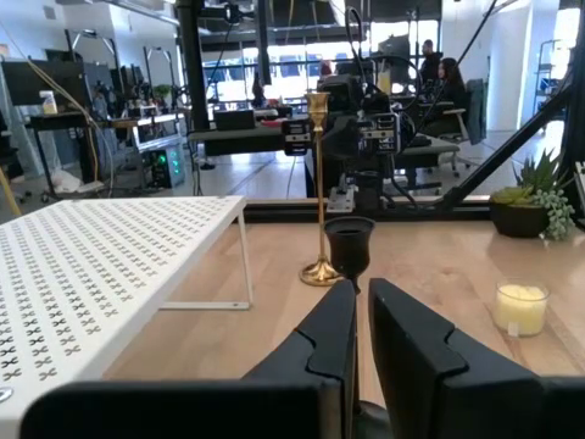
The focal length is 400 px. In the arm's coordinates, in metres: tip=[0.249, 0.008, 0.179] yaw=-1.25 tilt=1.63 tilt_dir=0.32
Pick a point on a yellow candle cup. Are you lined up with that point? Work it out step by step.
Yellow candle cup: at (521, 299)
Going straight down, the gripper lands: below the picture
Offset right in the picture ≈ 0.184 m
Offset up in the picture ≈ 0.257 m
Picture right, in the arm's axes = (cos(yaw), sin(yaw)) = (cos(-1.25), sin(-1.25)) = (0.315, -0.949)
Picture up, in the arm's axes = (-sin(yaw), cos(yaw)) = (0.949, 0.315)
Move = offset right · picture right + offset up · picture up = 0.184 · (0.315, -0.949) + 0.257 · (0.949, 0.315) = (0.302, -0.094) m
Target = tip + move = (0.249, 0.008) + (0.302, -0.094) = (0.551, -0.086) m
Length of the move = √(0.302² + (-0.094)²) = 0.316 m
Lined up (within 0.02 m)? 0.316 ≥ 0.02, so no
